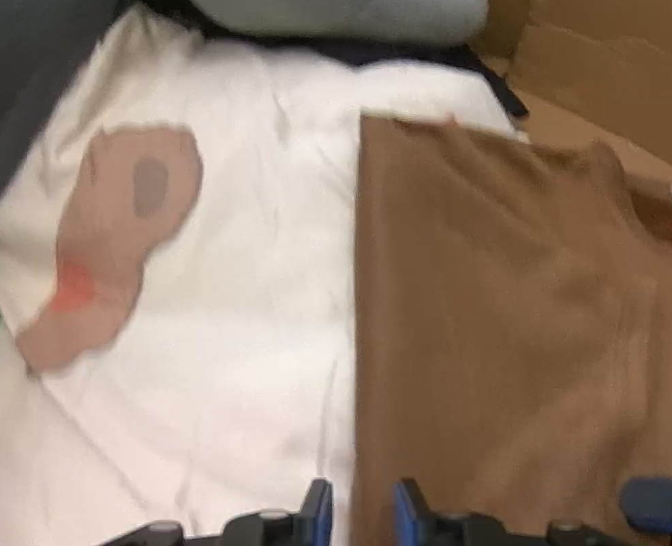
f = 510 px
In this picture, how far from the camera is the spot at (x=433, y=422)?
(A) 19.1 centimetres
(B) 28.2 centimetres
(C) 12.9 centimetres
(A)
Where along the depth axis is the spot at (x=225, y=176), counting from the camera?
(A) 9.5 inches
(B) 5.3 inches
(A)
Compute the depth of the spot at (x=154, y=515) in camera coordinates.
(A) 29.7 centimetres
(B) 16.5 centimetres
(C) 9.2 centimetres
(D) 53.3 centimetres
(B)
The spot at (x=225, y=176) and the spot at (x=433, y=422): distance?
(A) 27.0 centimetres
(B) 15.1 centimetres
(B)
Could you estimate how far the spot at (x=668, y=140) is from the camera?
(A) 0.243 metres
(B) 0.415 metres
(B)
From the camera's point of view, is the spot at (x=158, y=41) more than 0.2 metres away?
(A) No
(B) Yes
(B)
